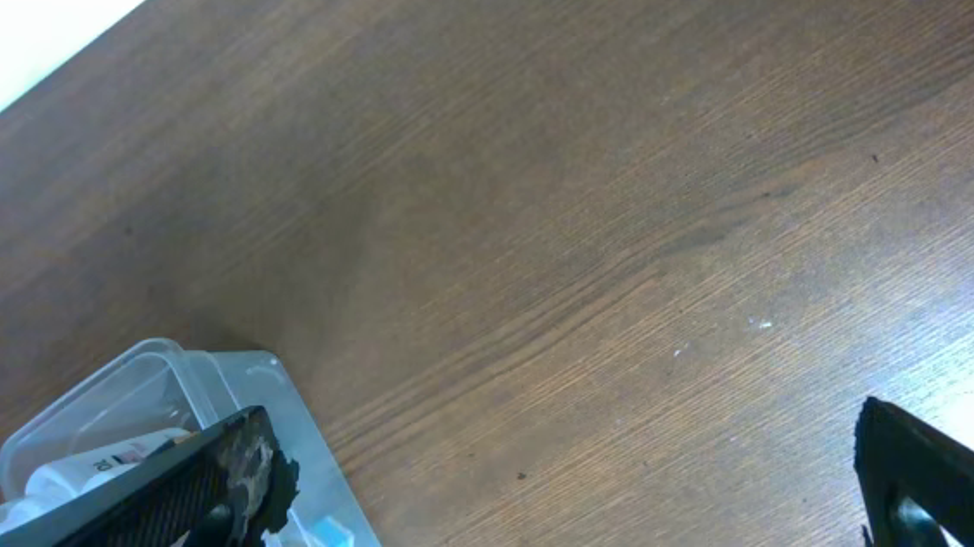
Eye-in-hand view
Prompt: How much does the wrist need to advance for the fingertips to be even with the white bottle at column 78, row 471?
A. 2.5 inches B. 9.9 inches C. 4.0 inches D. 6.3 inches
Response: D

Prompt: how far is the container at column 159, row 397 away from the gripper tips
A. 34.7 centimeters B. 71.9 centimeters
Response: A

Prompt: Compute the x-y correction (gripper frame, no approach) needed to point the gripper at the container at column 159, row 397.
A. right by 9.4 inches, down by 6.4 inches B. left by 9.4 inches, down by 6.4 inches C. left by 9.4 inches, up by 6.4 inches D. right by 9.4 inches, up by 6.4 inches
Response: B

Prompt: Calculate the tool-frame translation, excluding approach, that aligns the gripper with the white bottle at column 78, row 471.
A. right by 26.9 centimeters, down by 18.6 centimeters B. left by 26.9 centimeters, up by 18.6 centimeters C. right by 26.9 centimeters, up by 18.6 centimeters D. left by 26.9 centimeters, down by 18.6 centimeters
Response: D

